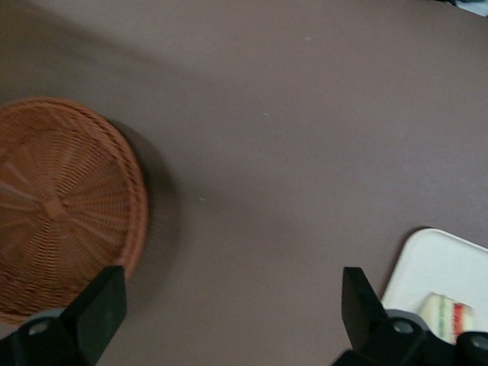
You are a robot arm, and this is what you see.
Q1. What's the forward offset of the reddish-brown wicker basket at (53, 199) from the fingertips along the tool axis?
A1. Estimated 13.2 inches.

Q2. left or right for the reddish-brown wicker basket at (53, 199)
A2. Left for the reddish-brown wicker basket at (53, 199).

